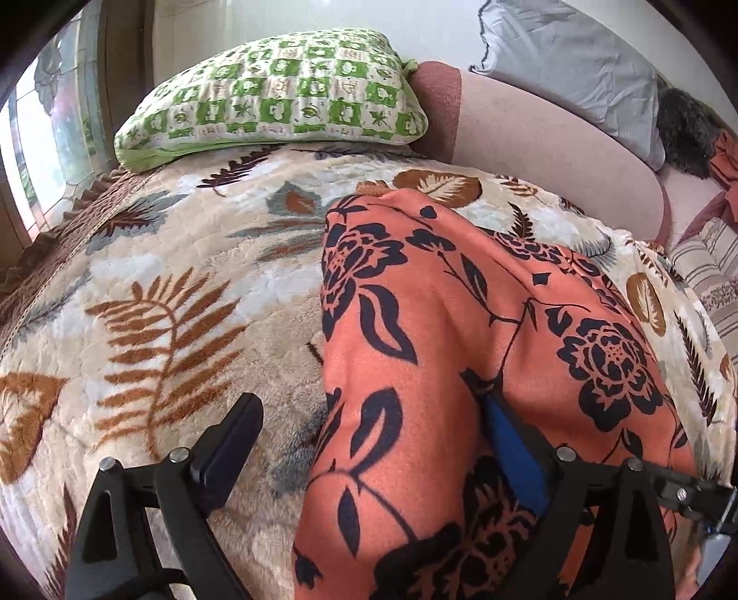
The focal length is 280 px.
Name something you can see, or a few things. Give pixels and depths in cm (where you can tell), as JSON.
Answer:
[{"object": "striped cloth", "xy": [711, 263]}, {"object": "leaf-patterned fleece blanket", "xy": [162, 277], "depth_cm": 18.3}, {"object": "orange garment", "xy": [415, 300], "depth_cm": 10.2}, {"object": "green-and-white patterned pillow", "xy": [277, 93], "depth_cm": 28.3}, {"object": "grey pillow", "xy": [577, 60]}]

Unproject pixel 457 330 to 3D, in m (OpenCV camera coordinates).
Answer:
(0.034, 0.005, 0.102)

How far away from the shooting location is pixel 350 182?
0.314 m

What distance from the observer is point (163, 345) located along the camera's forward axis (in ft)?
0.472

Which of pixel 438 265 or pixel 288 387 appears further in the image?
pixel 288 387

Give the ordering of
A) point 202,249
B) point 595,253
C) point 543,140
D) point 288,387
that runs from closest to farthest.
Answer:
point 288,387 < point 202,249 < point 595,253 < point 543,140

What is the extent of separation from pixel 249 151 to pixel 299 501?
44.3 cm

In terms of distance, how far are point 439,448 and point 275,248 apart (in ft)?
0.656

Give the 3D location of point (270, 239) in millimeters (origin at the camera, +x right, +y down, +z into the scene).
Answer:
(-83, -67, 225)

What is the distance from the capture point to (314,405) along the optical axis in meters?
0.142

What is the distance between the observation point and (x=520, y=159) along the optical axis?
0.429m

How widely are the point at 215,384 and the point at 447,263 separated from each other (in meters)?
0.133

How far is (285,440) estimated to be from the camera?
125 mm

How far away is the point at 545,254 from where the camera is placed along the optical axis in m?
0.177

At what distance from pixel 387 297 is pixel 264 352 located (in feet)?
0.295

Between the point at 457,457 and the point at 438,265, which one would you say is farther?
the point at 438,265

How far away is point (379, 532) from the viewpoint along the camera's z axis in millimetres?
55

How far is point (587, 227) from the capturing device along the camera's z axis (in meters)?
0.370
